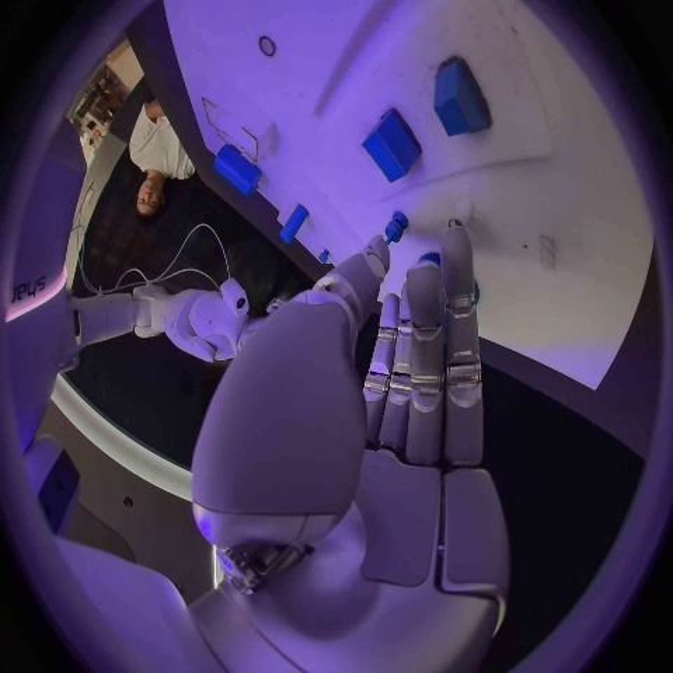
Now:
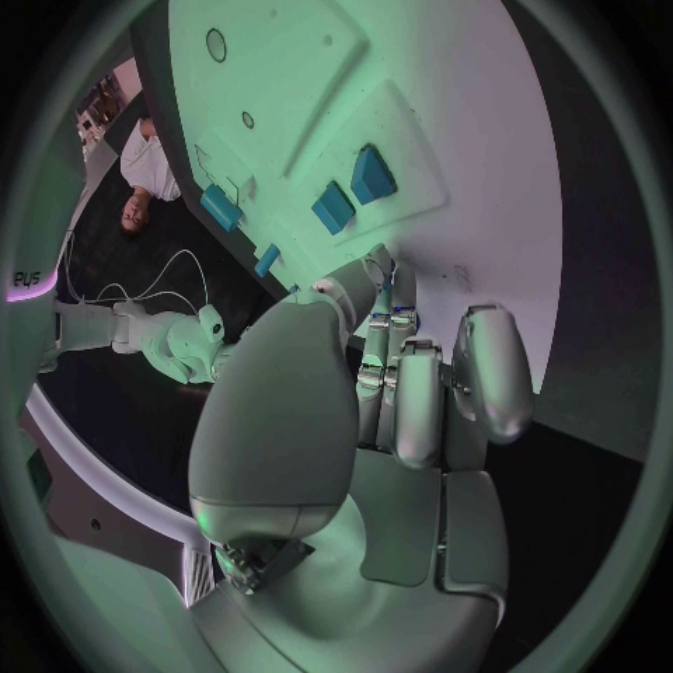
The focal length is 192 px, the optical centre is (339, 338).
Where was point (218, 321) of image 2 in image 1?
[241, 295]
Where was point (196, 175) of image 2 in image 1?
[207, 138]
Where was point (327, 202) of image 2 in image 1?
[387, 136]
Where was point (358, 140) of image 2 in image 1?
[436, 52]
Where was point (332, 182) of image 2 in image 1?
[391, 111]
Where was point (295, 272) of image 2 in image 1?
[327, 237]
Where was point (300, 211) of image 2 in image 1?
[339, 156]
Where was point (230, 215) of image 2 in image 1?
[248, 176]
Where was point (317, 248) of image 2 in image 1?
[357, 205]
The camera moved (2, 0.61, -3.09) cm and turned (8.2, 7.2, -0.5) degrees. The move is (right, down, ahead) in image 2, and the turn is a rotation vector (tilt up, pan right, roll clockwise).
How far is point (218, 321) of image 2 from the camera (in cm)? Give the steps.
Same point in image 1: (241, 295)
Lens distortion: too large to triangulate
Depth by eye: about 31.8 cm
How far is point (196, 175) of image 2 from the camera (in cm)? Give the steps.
Same point in image 1: (207, 138)
Lens distortion: too large to triangulate
Depth by eye: about 22.4 cm
